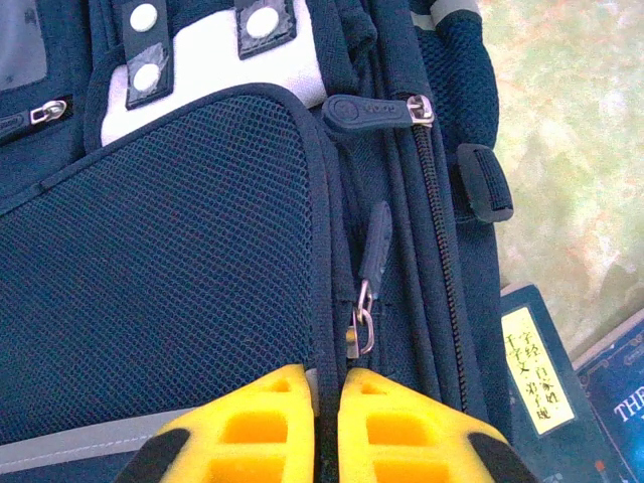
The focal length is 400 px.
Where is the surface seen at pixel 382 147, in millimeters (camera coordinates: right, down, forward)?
(23, -35, 146)

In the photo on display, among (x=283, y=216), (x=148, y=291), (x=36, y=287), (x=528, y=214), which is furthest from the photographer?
(x=528, y=214)

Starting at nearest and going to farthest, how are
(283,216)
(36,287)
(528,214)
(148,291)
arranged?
(283,216)
(148,291)
(36,287)
(528,214)

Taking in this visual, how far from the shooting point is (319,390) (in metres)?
0.095

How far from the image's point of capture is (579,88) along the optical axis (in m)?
0.365

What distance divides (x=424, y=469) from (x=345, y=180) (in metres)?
0.096

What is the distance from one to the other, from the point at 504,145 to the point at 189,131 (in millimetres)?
281

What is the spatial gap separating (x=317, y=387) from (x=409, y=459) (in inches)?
1.48

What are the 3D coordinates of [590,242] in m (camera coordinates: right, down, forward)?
(0.236, 0.001, 0.345)

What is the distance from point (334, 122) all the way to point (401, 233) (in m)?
0.046

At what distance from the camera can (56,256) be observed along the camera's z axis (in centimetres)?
17.6

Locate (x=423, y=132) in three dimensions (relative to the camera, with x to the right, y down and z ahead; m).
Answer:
(0.037, -0.040, 0.144)

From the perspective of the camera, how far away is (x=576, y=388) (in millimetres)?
298

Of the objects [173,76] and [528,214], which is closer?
[173,76]

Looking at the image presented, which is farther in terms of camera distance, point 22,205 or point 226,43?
point 22,205

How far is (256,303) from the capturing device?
0.434 ft

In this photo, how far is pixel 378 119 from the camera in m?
0.137

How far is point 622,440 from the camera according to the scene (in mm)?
310

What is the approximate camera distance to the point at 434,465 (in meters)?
0.060

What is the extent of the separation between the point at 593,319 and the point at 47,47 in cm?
43.4

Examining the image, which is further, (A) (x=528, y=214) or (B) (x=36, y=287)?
(A) (x=528, y=214)

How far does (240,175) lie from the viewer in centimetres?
14.3

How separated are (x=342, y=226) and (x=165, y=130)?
9.0cm
